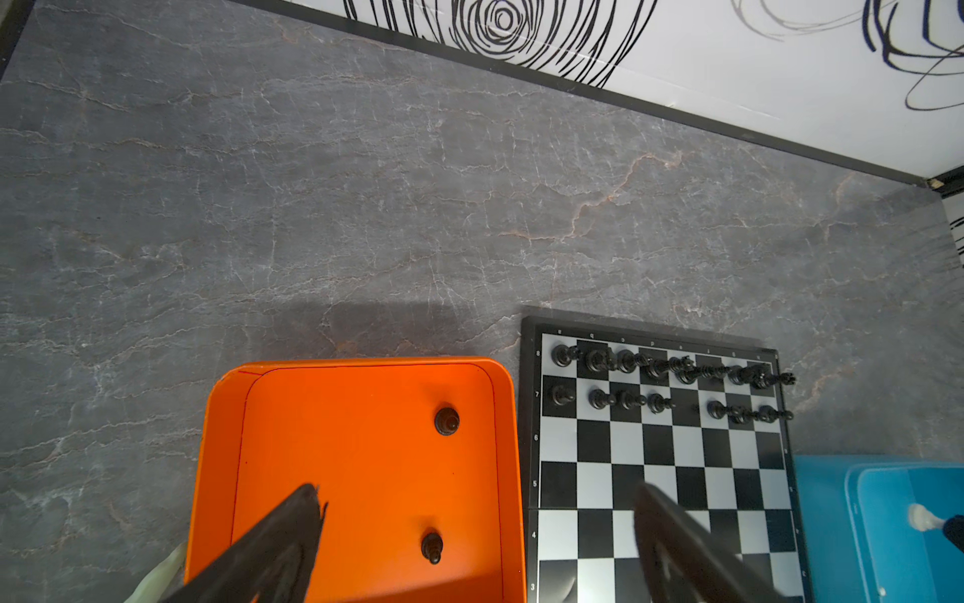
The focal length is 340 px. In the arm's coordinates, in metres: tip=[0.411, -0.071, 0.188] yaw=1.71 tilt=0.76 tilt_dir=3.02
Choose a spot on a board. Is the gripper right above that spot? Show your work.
Board: pixel (718, 463)
Going straight down, the gripper lands at: (420, 439)
Offset right in the image ≈ 0.268 m
Offset up in the image ≈ -0.026 m
Image right, in the arm's axes = (cos(yaw), sin(yaw)) = (cos(1.71), sin(1.71)) = (-0.139, 0.990)
Image up, in the arm's axes = (-sin(yaw), cos(yaw)) = (-0.990, -0.139)
Move = offset right × image right + offset up × image up = 0.268 × (-0.139, 0.990) + (-0.026) × (-0.990, -0.139) = (-0.012, 0.269) m
New position = tip + move = (0.411, -0.071) + (-0.012, 0.269) = (0.399, 0.198) m
Length of the move = √((-0.012)² + 0.269²) = 0.269 m
Lined up (within 0.02 m)? 0.269 ≥ 0.02, so no
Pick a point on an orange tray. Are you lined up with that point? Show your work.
Orange tray: pixel (333, 423)
Going straight down, the gripper lands at: (420, 439)
Offset right in the image ≈ -0.064 m
Offset up in the image ≈ 0.012 m
Image right, in the arm's axes = (cos(yaw), sin(yaw)) = (cos(1.71), sin(1.71)) = (-0.139, 0.990)
Image up, in the arm's axes = (-sin(yaw), cos(yaw)) = (-0.990, -0.139)
Move = offset right × image right + offset up × image up = -0.064 × (-0.139, 0.990) + 0.012 × (-0.990, -0.139) = (-0.003, -0.065) m
New position = tip + move = (0.411, -0.071) + (-0.003, -0.065) = (0.408, -0.136) m
Length of the move = √((-0.003)² + (-0.065)²) = 0.065 m
Lined up (within 0.02 m)? 0.065 ≥ 0.02, so no
